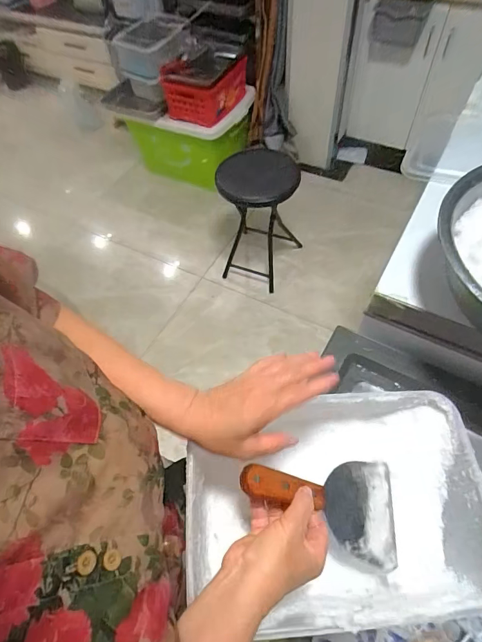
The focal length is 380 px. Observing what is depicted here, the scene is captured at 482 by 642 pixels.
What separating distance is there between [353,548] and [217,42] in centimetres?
194.6

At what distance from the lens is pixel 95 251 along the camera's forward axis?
2084 millimetres

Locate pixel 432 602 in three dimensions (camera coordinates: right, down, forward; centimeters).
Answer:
(18.2, 26.8, 35.8)

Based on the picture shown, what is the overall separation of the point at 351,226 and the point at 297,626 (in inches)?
62.29

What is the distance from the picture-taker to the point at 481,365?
1.728 ft

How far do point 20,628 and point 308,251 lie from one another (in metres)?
1.578

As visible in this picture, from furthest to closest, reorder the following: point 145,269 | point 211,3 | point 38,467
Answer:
point 145,269
point 211,3
point 38,467

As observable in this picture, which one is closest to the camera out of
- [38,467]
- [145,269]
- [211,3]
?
[38,467]

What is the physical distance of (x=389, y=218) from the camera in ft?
5.328

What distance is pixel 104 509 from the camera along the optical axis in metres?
0.253

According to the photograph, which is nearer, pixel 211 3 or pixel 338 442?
pixel 338 442

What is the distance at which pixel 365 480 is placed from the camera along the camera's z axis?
0.442 m

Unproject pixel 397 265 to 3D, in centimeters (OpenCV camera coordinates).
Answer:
(24.3, -8.6, 58.4)

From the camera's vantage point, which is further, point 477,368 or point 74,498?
point 477,368

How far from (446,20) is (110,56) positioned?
1.741m

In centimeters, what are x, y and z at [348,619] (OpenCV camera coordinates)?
(9.7, 27.0, 33.9)

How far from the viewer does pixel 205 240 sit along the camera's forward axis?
1809 mm

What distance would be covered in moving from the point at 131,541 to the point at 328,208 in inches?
66.61

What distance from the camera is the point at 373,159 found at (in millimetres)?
1920

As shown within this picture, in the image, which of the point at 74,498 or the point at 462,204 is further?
the point at 462,204

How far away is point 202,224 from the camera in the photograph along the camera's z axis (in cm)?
178.7

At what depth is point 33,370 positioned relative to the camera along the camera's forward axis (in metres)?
0.246

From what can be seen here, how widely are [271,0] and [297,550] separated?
4.399 feet
